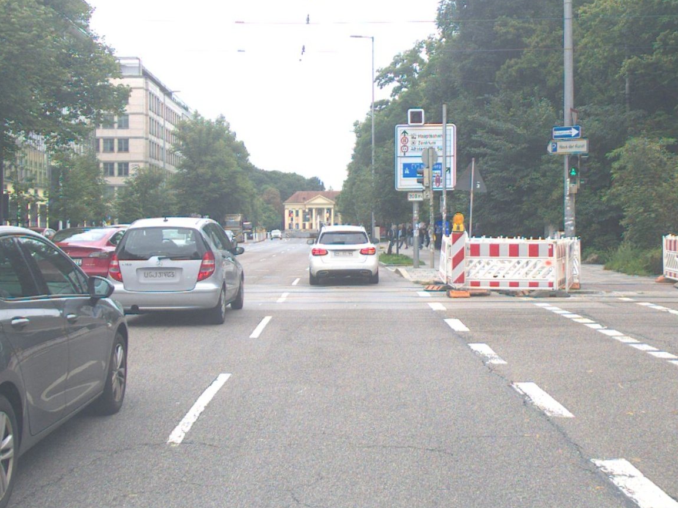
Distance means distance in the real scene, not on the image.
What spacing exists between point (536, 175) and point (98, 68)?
19.7 metres

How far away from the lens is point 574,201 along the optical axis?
38.5m

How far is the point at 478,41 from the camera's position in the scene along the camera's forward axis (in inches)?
1798

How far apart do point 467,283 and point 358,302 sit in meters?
2.69

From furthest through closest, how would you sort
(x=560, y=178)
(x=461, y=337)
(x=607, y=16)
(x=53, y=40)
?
(x=53, y=40)
(x=560, y=178)
(x=607, y=16)
(x=461, y=337)

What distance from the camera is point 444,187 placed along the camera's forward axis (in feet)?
120

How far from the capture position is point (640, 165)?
95.3 ft

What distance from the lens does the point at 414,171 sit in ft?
120

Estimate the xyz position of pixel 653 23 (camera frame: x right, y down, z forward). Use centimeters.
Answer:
(1161, -809, 3456)

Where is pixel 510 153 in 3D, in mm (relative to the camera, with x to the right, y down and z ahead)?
(7315, -4070, 40155)

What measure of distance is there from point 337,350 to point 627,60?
26.4m

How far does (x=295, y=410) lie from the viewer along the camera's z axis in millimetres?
7841

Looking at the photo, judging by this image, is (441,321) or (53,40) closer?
(441,321)

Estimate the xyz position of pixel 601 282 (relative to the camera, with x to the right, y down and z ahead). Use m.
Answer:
(6.51, 0.68, 23.43)

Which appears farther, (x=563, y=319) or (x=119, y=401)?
(x=563, y=319)

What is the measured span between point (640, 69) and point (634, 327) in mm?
22558

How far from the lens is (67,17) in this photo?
41567 mm

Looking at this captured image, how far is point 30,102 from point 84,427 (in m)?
32.1

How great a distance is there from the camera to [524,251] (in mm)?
19584

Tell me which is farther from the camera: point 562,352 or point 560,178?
point 560,178

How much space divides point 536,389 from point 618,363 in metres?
2.31

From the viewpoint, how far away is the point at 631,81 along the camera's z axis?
4063 cm

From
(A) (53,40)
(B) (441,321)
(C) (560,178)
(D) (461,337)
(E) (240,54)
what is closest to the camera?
(D) (461,337)
